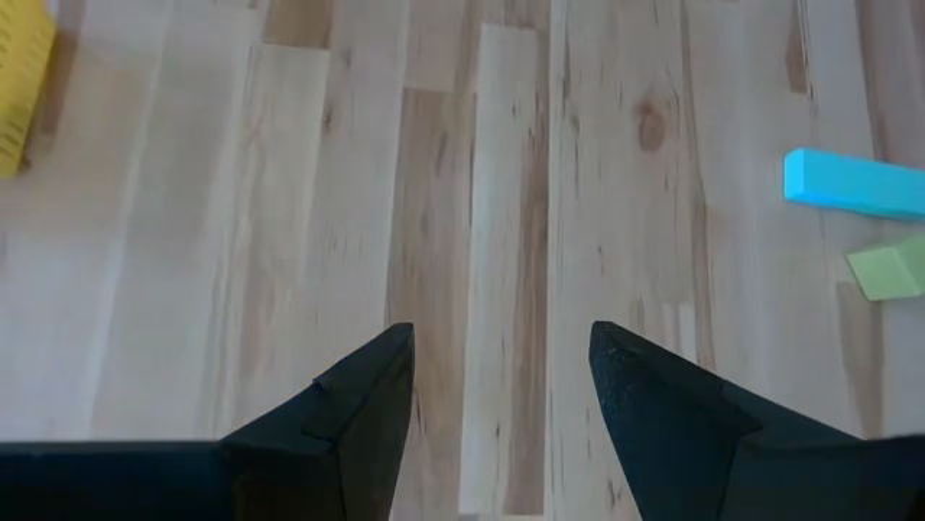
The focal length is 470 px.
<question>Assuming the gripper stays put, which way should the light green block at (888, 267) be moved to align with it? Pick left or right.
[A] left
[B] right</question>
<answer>A</answer>
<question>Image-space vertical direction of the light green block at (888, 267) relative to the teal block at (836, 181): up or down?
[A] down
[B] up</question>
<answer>A</answer>
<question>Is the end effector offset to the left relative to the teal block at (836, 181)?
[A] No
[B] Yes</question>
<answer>B</answer>
